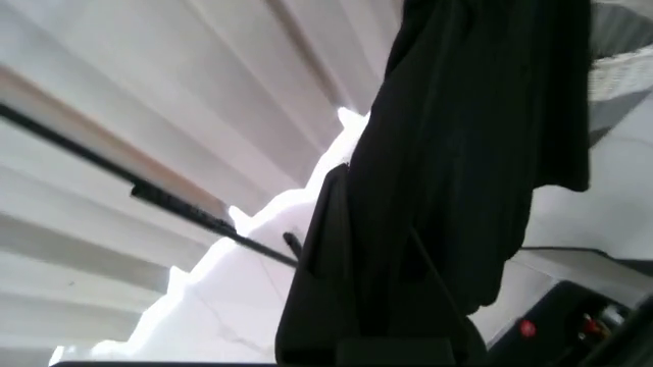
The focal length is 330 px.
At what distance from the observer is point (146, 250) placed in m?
1.24

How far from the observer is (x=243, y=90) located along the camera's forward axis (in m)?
1.06

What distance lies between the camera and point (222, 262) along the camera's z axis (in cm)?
136.7

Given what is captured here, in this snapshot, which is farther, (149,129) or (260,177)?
(260,177)

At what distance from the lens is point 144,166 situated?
1.07 metres

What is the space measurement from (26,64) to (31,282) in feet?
2.31

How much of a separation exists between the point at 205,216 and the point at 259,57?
53.9cm

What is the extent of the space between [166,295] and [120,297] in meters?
0.18

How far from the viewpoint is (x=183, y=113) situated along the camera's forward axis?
3.295 feet

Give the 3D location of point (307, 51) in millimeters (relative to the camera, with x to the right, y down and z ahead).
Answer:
(-53, -454, 1110)

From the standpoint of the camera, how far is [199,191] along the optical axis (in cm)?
124.7

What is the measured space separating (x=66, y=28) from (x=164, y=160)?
0.45 m

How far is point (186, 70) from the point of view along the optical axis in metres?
0.93

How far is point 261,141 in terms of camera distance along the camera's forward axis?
1215mm

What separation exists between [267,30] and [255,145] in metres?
0.40

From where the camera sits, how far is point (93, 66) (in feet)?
2.65

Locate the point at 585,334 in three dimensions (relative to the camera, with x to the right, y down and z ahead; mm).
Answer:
(553, 313, 698)

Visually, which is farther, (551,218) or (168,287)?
(168,287)

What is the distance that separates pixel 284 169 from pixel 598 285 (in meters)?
1.02

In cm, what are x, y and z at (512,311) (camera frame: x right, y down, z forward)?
(41.8, 27.6, 73.1)

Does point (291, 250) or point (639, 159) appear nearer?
point (639, 159)
